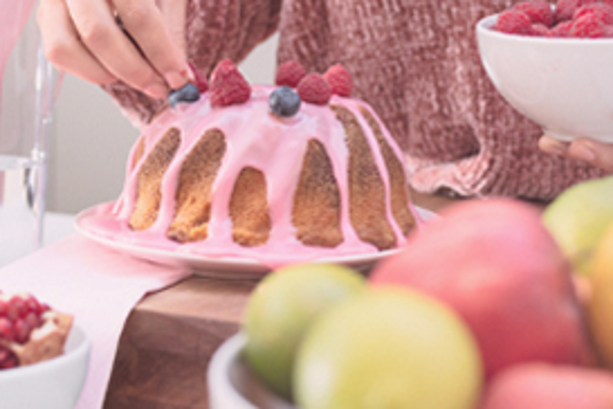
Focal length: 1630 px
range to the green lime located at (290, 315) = 0.611 m
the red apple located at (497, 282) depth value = 0.576 m
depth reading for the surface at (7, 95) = 1.047 m
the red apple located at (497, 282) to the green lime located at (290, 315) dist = 0.083 m
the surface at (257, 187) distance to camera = 1.081 m
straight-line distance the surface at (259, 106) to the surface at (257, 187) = 0.063 m
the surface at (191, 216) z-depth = 1.082 m
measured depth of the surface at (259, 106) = 1.117 m
